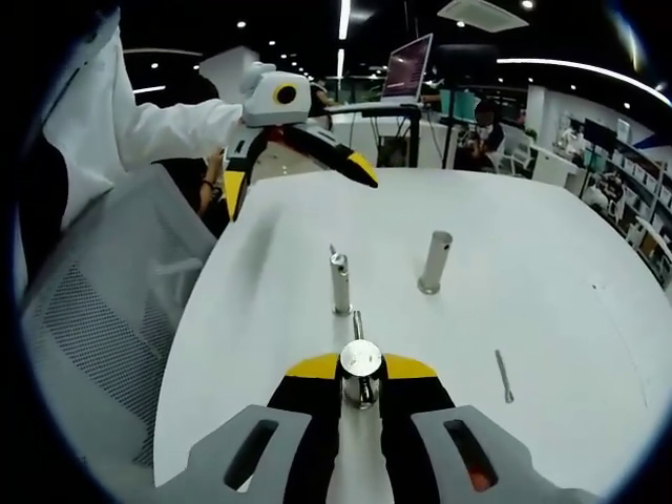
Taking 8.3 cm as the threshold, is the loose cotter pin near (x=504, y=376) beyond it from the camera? yes
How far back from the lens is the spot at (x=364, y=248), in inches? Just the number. 11.1
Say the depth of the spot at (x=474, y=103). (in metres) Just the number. 1.248
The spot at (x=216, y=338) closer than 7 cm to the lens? no
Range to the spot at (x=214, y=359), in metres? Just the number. 0.159
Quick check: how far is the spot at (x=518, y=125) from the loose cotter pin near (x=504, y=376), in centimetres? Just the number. 563.3
